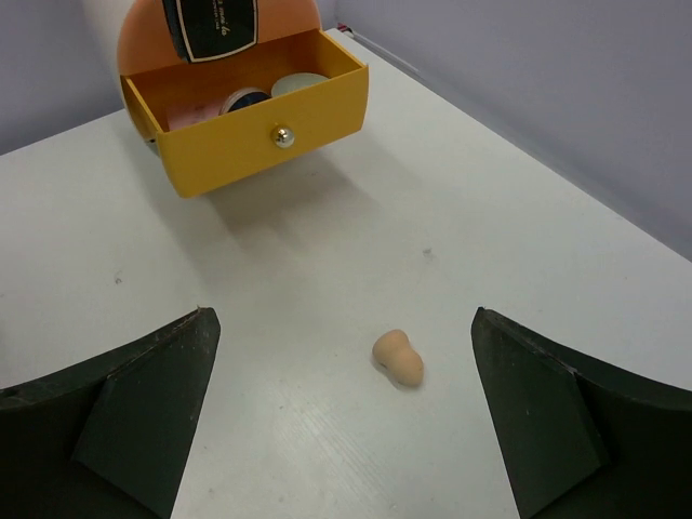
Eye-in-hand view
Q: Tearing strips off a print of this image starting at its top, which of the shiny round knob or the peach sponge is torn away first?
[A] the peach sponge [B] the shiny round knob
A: [B]
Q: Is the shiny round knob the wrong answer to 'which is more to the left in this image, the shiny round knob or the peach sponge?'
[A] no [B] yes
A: [A]
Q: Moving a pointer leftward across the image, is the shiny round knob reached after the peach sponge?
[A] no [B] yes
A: [B]
